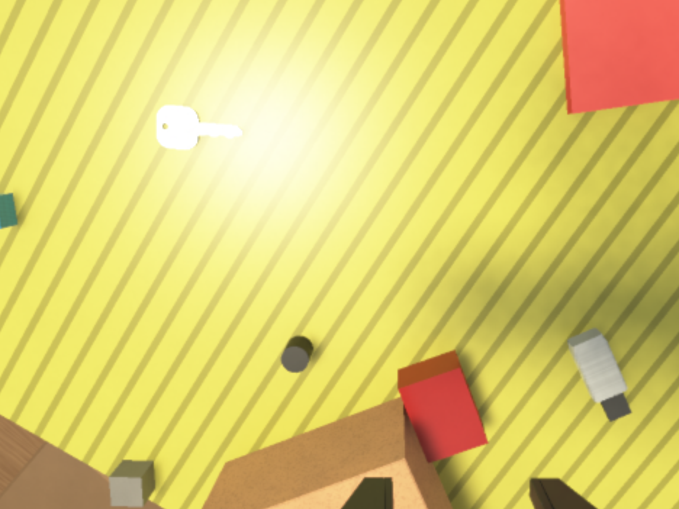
Is the gap between the camera and the spot at [678, 377] smaller than 27 inches? Reply YES or NO. YES
What's the spatial distance between the spot at [132, 50] and the cap at [296, 354] (inches)? 7.4
Where along the depth axis is the key at [187, 128], counting from the camera (inches)? 13.5
Tell me how far into the scene the box at [317, 483] sits, measured from the camera. I need it in inches. 12.1
